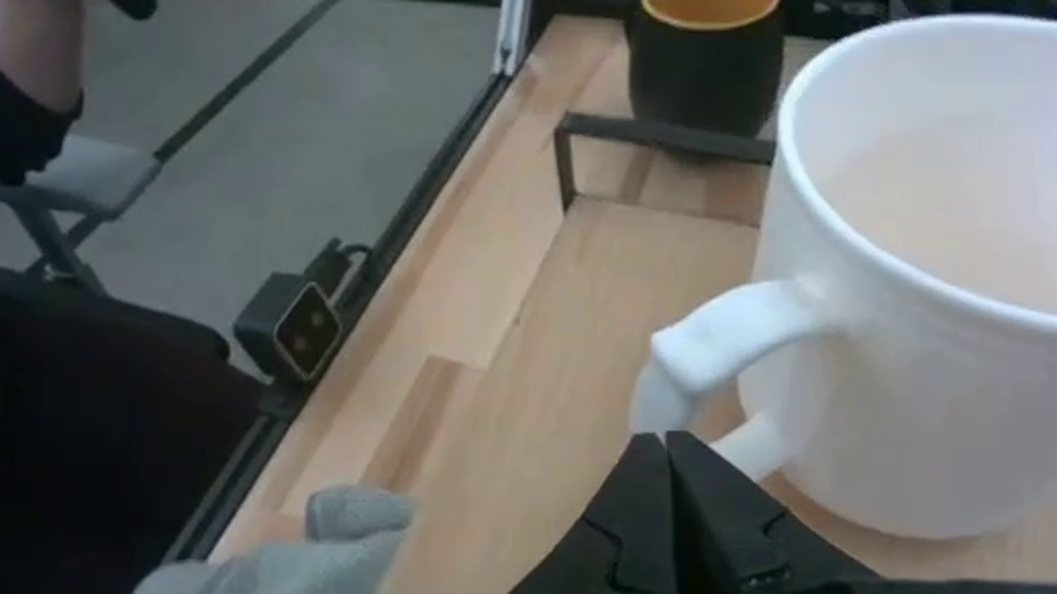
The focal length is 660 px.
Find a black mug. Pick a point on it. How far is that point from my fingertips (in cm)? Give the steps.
Where the fingertips would meet: pixel (651, 459), depth ≈ 10.9 cm
Black mug: pixel (705, 33), depth ≈ 39.6 cm
Ahead = object depth - fingertip depth = 39.6 - 10.9 = 28.7 cm
Right of the fingertips ≈ 6.0 cm
Down from the fingertips ≈ -20.6 cm
Distance = sqrt(ahead^2 + right^2 + down^2) = sqrt(28.7^2 + 6.0^2 + (-20.6)^2) = 35.8 cm
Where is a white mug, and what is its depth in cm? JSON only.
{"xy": [941, 392], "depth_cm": 11.2}
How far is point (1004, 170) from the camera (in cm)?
14.7
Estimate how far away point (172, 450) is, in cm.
64.2
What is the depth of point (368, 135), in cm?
193.4
